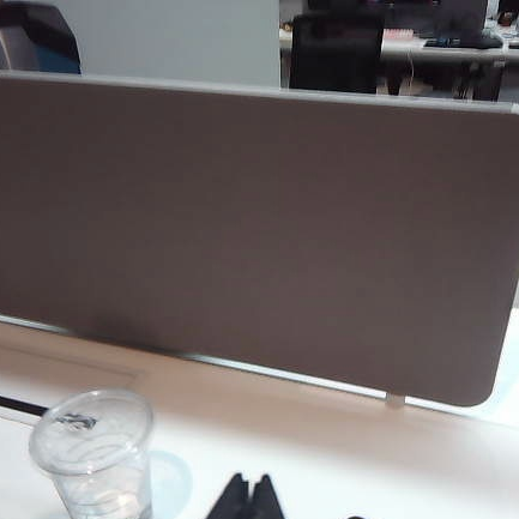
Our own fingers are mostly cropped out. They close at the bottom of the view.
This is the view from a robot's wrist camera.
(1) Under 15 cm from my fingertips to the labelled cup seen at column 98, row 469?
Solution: No.
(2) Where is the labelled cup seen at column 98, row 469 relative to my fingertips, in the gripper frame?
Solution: 15.4 cm to the left / 25.8 cm down / 22.0 cm forward.
